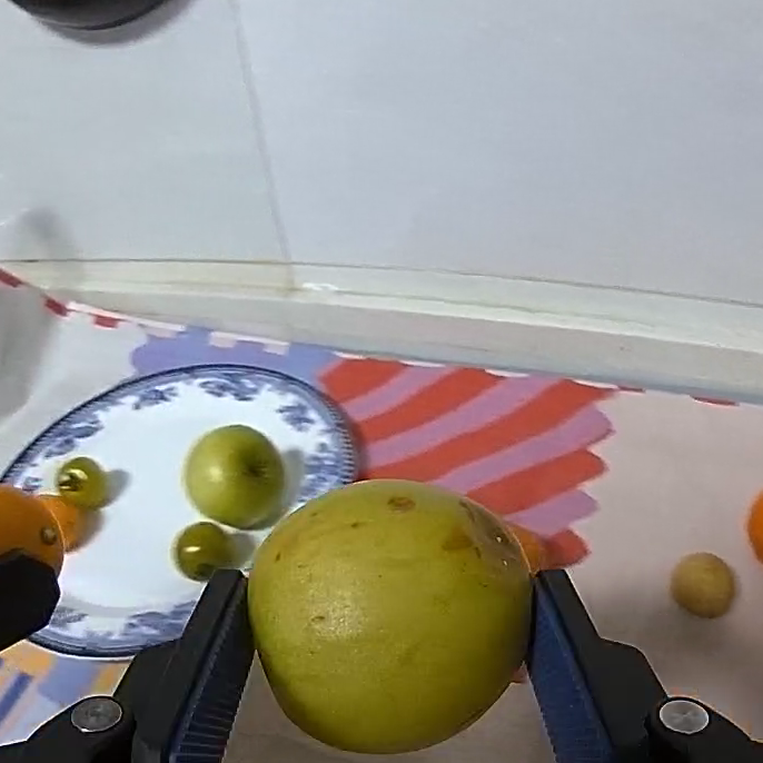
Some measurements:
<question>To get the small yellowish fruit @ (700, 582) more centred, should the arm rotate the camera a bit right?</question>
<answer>yes</answer>
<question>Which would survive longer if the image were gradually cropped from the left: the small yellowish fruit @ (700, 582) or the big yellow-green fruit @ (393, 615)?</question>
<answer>the small yellowish fruit</answer>
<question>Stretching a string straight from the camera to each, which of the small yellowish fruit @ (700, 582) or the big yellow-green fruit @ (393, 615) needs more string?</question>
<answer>the small yellowish fruit</answer>
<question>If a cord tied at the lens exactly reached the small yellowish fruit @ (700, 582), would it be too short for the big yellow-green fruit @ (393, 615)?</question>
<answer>no</answer>
